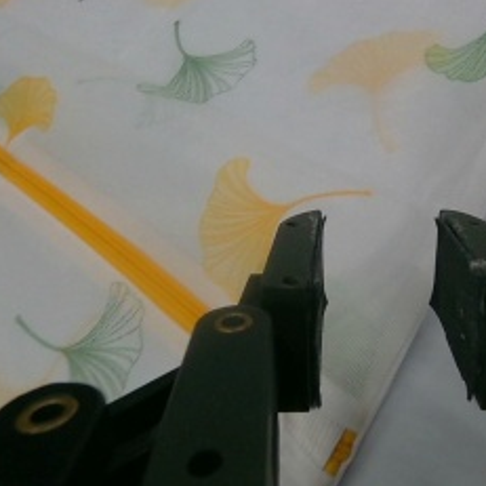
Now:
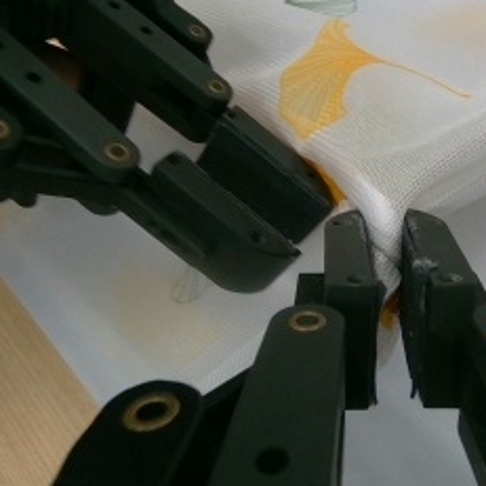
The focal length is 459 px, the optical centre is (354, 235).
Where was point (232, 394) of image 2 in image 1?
on the gripper
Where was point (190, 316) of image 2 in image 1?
hidden
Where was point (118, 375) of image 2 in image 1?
out of view
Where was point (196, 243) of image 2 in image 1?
moved
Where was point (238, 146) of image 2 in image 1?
moved
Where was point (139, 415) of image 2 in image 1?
on the gripper
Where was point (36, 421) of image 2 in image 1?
out of view
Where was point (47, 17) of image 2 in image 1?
out of view
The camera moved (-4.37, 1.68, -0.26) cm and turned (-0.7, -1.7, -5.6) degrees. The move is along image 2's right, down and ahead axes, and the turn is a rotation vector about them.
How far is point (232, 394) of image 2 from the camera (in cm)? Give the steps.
In image 1: it moves with the camera, so can't triangulate
Depth by eye: about 6.4 cm
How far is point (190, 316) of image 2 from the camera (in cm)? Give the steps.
In image 1: hidden, so can't triangulate
Depth by eye: about 16.8 cm
